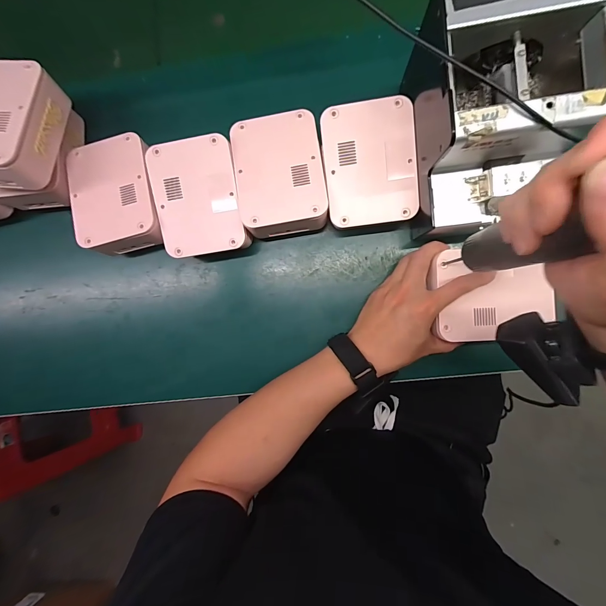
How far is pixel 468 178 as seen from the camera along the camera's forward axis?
0.305 metres

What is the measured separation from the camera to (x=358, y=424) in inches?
18.49

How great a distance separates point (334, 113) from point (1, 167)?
34.2 centimetres

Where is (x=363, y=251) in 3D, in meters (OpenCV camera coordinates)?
(0.076, -0.065, 0.396)

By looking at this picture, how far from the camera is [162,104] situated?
42.9 centimetres

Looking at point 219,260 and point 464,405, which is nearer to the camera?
point 219,260

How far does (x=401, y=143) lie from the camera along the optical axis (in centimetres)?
33.4

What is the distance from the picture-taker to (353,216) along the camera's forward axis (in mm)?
352

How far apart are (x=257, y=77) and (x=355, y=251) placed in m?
0.277

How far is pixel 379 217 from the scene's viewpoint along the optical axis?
351 mm

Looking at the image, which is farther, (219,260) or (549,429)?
(549,429)

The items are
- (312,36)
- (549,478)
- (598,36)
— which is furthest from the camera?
(549,478)

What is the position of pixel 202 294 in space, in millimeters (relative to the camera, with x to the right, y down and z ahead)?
(-133, -12, 417)

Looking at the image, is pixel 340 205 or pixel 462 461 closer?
pixel 340 205

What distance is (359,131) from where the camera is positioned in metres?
0.335

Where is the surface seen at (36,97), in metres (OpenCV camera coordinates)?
(-0.277, -0.214, 0.325)

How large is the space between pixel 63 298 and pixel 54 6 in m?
0.652

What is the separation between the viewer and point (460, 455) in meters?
0.480

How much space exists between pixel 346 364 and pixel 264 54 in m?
0.417

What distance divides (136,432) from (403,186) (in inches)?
50.77

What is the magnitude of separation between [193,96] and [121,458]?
65.71 inches

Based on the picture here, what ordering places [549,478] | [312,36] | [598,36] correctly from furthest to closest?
1. [549,478]
2. [312,36]
3. [598,36]

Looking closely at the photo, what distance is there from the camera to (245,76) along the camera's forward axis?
428 mm
